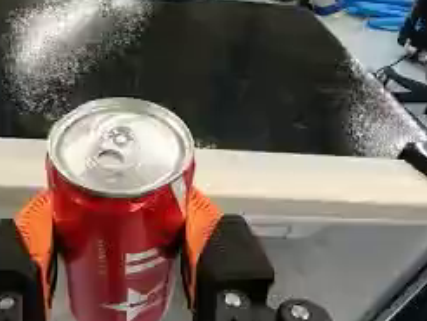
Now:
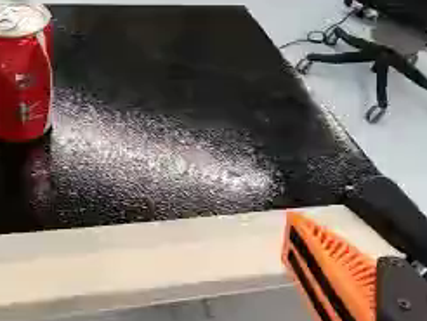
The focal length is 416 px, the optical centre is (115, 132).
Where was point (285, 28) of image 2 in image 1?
hidden
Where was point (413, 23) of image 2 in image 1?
out of view
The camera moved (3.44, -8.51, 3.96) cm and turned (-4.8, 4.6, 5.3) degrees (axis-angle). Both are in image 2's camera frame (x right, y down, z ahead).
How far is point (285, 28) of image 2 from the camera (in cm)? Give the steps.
Same point in image 1: hidden, so can't triangulate
Depth: about 228.4 cm
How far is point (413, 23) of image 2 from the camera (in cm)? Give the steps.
Same point in image 1: out of view, so can't triangulate
Depth: about 166.7 cm
